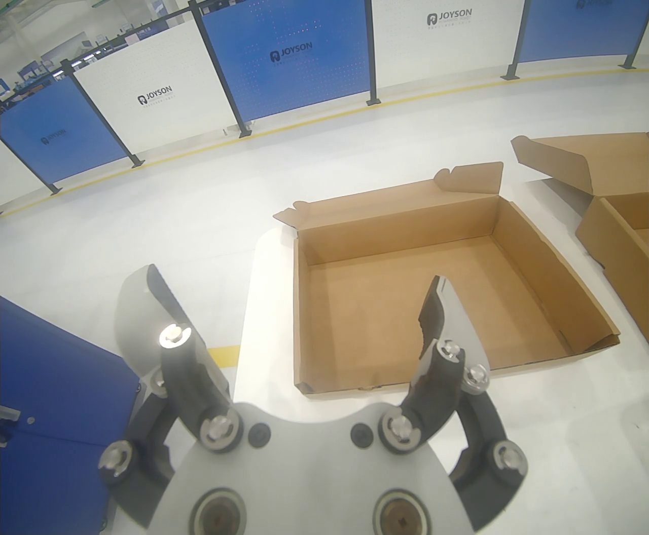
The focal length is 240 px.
Range to the spot at pixel (255,132)?
[A] 2.93 meters [B] 12.36 meters [C] 6.01 meters
Answer:
[A] 2.93 meters
Depth reading at the spot at pixel (114,55)?
[A] 2.23 meters [B] 0.34 meters [C] 0.63 meters [D] 1.19 meters
Answer:
[A] 2.23 meters
depth check: the spot at pixel (345,132) beyond the spot at pixel (520,490)?
[A] Yes [B] No
Answer:
[A] Yes
what is distance of the spot at pixel (483,45) to the camera
[A] 2.27 meters [B] 3.39 meters
Answer:
[A] 2.27 meters
In this picture, how far from the camera is the spot at pixel (473,108)?
[A] 1.16 meters [B] 2.21 meters
Answer:
[B] 2.21 meters
Distance of the spot at pixel (483,45) relative to the spot at pixel (473,108)?
[A] 0.79 meters [B] 0.56 meters
Answer:
[A] 0.79 meters
How far does the spot at pixel (259,168) lie from the point of view of this shot?
[A] 2.31 meters [B] 0.65 meters [C] 1.23 meters
Answer:
[A] 2.31 meters
